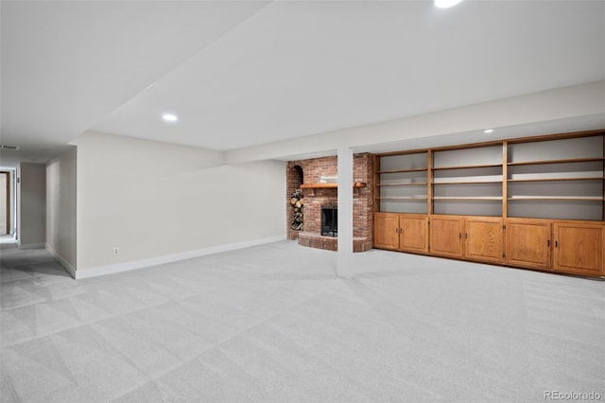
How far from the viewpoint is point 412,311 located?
10.2 feet

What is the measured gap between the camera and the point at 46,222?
698 centimetres

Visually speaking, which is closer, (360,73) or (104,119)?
(360,73)

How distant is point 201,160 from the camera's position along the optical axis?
6.11m

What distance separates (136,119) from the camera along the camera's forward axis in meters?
3.86

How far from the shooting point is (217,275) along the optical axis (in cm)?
452

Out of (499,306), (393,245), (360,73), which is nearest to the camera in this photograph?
(360,73)

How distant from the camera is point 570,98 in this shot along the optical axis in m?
2.81

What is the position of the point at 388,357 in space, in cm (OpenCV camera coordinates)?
(71, 127, 226)

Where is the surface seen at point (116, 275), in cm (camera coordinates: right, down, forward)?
(-308, 123, 458)

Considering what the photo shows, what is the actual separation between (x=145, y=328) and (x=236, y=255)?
3.27 m

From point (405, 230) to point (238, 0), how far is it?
19.2ft

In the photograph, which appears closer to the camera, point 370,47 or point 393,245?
point 370,47

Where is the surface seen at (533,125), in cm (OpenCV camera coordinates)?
(288, -95, 344)

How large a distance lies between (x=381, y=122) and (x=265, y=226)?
179 inches

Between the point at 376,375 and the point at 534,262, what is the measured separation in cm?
440

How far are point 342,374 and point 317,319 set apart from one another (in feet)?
2.95

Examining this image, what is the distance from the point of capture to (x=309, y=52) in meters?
2.14

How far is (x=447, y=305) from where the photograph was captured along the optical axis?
329 cm

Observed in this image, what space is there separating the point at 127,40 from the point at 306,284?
11.4 feet

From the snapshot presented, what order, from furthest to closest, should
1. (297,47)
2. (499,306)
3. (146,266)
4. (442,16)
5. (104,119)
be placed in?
(146,266)
(104,119)
(499,306)
(297,47)
(442,16)

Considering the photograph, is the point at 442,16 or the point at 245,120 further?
the point at 245,120

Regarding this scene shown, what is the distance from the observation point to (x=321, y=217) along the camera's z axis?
7512 mm
